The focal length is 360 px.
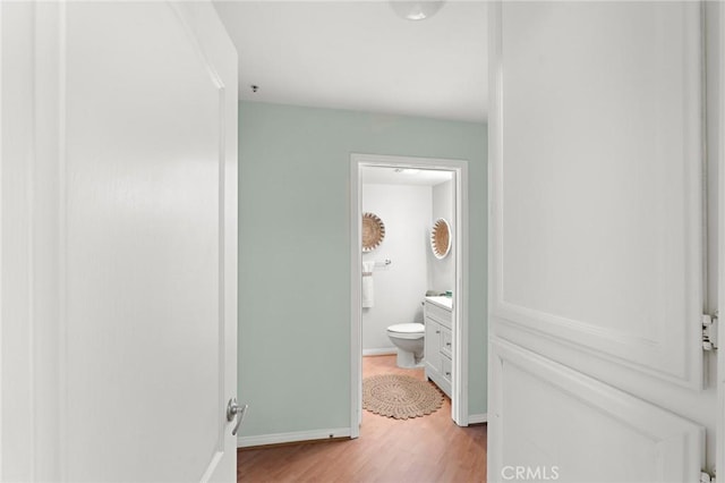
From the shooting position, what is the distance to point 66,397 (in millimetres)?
374

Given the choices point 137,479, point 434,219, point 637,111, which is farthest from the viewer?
point 434,219

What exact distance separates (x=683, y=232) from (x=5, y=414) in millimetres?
874

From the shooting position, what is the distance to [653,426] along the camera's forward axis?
2.05ft

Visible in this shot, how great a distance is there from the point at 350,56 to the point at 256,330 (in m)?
1.93

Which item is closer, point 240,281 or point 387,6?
point 387,6

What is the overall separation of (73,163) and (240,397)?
8.34 feet

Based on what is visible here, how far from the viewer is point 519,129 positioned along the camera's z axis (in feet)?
3.29

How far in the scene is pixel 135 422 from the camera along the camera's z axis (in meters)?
0.52

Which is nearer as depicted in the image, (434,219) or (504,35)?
(504,35)

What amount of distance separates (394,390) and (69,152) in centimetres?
363

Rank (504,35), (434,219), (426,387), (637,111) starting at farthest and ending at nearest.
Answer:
1. (434,219)
2. (426,387)
3. (504,35)
4. (637,111)

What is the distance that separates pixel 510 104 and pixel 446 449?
2.42m

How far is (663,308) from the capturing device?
1.99ft

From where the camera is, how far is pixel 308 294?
8.84ft

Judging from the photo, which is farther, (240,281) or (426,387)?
(426,387)

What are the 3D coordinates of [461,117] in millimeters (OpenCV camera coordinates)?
(800, -1001, 2881)

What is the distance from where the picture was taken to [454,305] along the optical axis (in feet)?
9.81

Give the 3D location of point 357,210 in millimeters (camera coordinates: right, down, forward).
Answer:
(-40, -242, 2770)

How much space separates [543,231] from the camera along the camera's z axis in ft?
2.97

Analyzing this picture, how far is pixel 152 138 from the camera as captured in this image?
0.57 metres

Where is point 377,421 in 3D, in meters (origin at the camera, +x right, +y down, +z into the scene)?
(0.13, 1.48, 2.94)

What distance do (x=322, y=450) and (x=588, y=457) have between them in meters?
2.21
